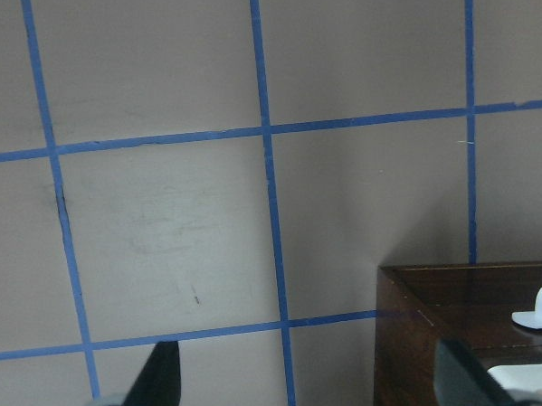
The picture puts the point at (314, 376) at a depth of 0.53 meters.
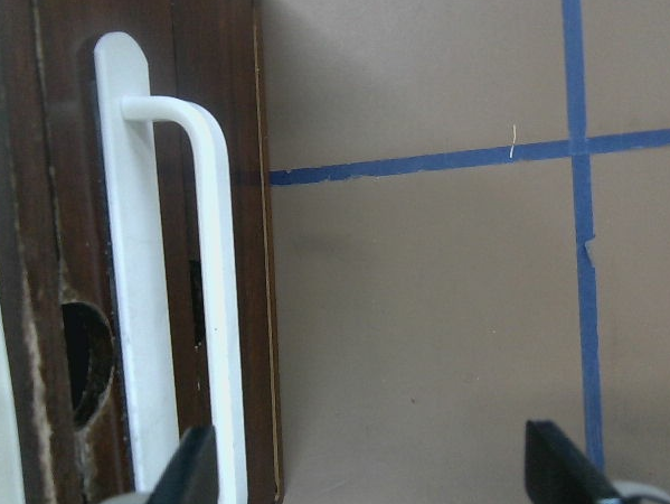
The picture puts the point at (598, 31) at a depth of 0.29 meters.
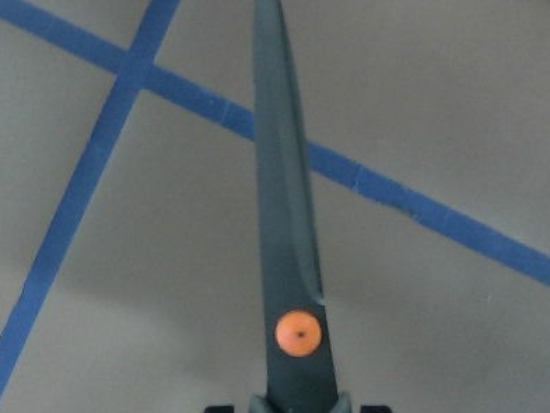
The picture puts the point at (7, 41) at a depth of 0.24 meters.
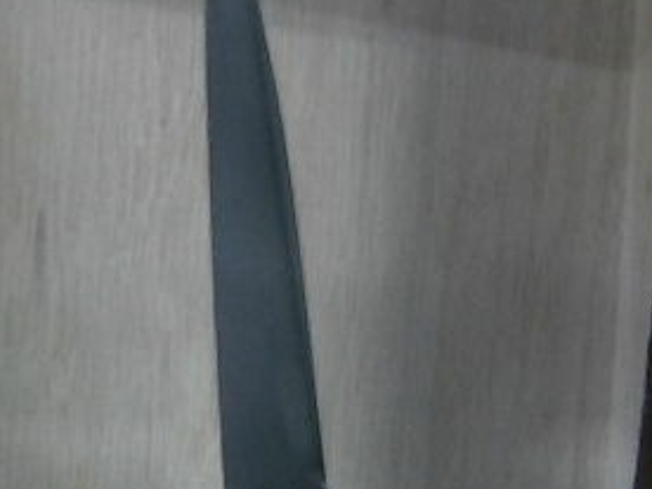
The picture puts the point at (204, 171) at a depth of 0.23 meters.
